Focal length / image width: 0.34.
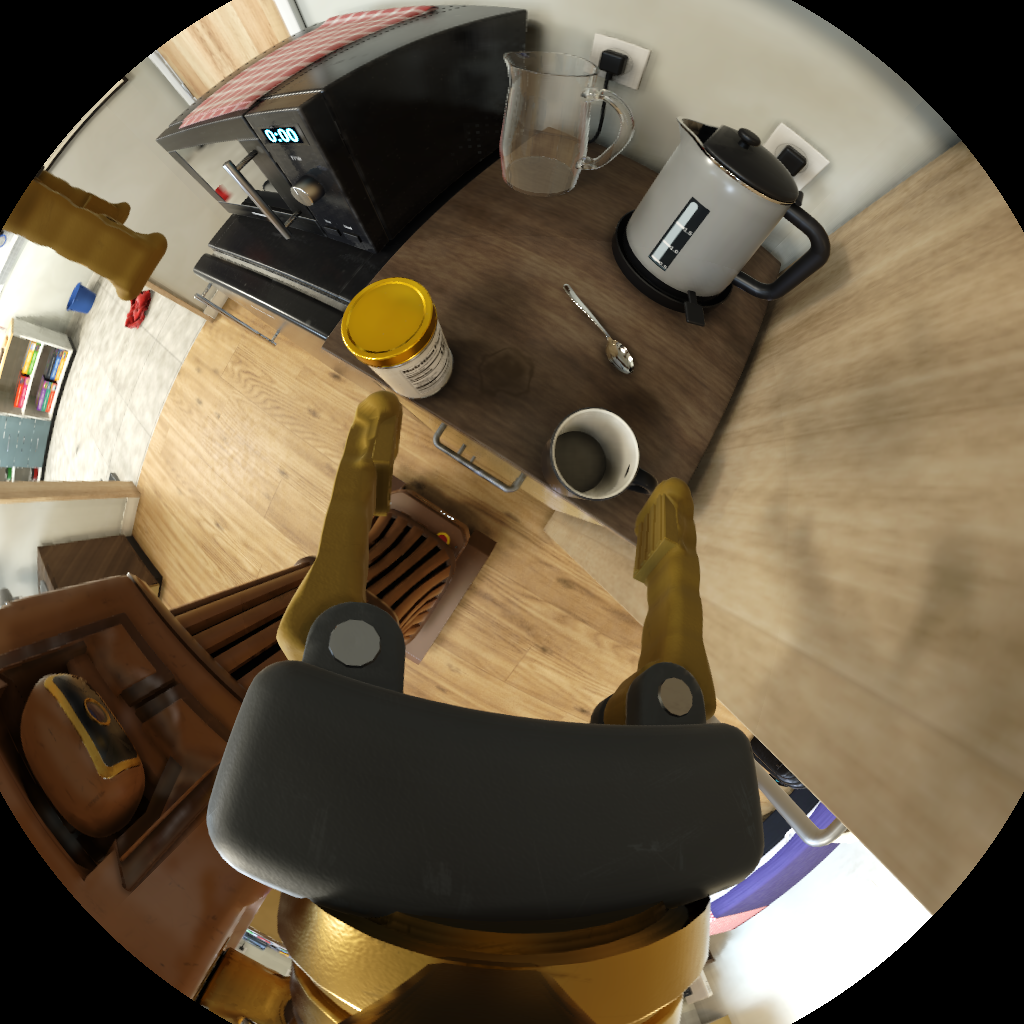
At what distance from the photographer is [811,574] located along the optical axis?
165 mm

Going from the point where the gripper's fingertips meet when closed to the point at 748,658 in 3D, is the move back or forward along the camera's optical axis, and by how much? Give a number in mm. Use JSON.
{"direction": "forward", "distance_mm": 45}

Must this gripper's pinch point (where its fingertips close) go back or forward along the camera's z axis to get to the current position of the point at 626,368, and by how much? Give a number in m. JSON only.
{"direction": "forward", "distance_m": 0.237}

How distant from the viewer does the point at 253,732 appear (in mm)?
29

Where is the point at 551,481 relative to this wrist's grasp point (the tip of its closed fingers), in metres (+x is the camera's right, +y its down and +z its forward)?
(0.031, -0.010, 0.203)

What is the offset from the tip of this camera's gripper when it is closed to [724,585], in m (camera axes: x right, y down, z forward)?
(0.166, 0.079, 0.113)

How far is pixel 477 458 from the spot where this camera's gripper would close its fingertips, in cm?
91.5

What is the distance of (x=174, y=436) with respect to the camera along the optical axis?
1204 mm

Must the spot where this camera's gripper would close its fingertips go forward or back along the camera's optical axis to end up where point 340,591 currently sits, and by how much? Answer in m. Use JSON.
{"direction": "back", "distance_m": 0.072}

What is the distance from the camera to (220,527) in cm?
123.8

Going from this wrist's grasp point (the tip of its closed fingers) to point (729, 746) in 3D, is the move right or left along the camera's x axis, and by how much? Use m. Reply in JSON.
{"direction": "right", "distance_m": 0.030}

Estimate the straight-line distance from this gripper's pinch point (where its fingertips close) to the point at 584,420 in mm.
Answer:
206

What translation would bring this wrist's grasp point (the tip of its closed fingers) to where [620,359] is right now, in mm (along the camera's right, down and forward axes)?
(120, -160, 239)

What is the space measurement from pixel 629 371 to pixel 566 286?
13.3 centimetres

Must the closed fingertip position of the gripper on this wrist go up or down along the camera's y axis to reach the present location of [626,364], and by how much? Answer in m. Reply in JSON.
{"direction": "up", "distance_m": 0.153}

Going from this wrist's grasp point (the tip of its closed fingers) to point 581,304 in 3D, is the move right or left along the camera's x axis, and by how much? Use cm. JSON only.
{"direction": "right", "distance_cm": 7.6}

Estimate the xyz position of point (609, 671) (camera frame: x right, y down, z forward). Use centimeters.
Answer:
(40.1, 65.6, 130.8)

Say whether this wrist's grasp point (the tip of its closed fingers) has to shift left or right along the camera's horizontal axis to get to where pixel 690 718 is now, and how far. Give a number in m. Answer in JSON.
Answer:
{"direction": "right", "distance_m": 0.030}
